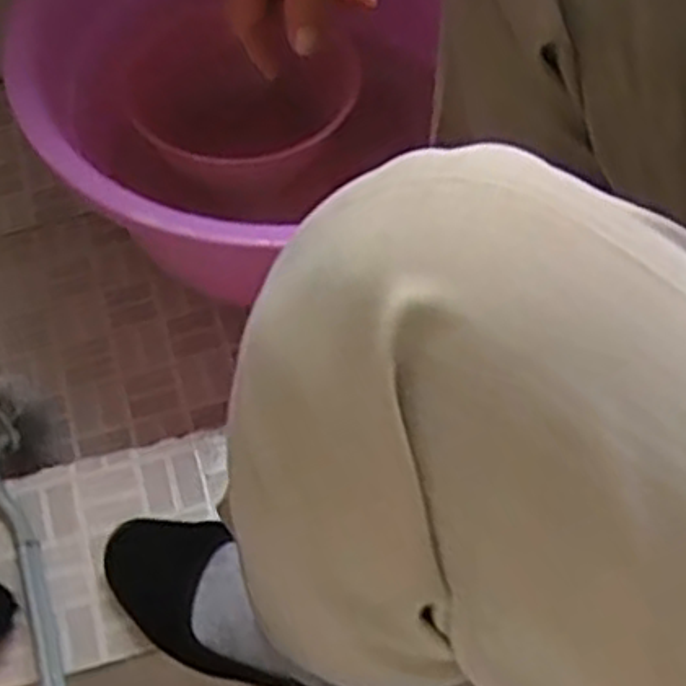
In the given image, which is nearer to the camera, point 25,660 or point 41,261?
point 25,660

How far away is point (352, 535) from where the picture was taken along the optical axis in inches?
11.34

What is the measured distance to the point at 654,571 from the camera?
0.852ft

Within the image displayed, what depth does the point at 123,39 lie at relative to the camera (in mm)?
849

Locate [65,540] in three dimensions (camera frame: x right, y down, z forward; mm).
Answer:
(-205, 146, 690)

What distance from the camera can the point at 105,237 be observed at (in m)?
0.903

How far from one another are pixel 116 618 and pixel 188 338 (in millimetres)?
278

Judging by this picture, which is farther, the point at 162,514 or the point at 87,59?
the point at 87,59

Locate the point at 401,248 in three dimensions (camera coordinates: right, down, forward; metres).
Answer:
(0.015, -0.025, 0.262)

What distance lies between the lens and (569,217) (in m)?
0.266

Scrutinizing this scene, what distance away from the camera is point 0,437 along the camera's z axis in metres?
0.738

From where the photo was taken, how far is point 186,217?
0.674 metres

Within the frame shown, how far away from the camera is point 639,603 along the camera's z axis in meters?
0.262

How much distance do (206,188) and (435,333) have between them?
603mm

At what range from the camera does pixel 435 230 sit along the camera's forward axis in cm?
26.2

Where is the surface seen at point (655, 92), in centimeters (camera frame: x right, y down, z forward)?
(13.5, -10.9, 43.9)

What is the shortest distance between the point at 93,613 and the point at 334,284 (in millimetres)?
482

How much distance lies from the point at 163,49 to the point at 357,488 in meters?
0.700

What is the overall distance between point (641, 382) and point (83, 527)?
0.531 metres

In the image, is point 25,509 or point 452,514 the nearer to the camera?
point 452,514

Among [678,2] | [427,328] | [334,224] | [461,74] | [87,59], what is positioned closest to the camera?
[427,328]

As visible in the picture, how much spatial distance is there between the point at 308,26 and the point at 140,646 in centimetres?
42.4

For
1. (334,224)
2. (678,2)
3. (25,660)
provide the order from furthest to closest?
(25,660) → (678,2) → (334,224)
